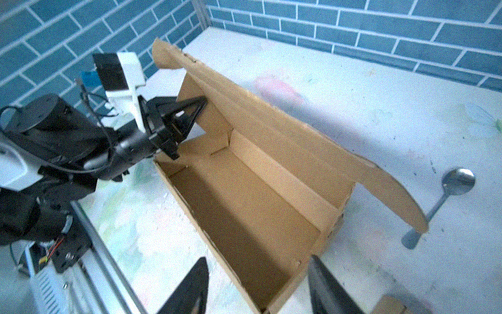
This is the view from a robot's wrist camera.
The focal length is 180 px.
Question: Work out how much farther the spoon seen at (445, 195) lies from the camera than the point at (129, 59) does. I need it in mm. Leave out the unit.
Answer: 88

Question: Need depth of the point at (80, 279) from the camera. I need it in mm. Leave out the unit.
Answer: 345

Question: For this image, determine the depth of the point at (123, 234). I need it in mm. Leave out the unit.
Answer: 373

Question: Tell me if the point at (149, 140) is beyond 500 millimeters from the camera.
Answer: no

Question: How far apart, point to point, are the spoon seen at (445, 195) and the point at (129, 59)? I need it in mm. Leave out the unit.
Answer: 501

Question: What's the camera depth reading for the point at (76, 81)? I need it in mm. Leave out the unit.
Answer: 198

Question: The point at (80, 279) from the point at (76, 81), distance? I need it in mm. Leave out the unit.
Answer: 360

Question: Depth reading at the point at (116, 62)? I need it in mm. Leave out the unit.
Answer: 200

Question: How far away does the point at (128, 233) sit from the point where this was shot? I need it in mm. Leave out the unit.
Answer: 372

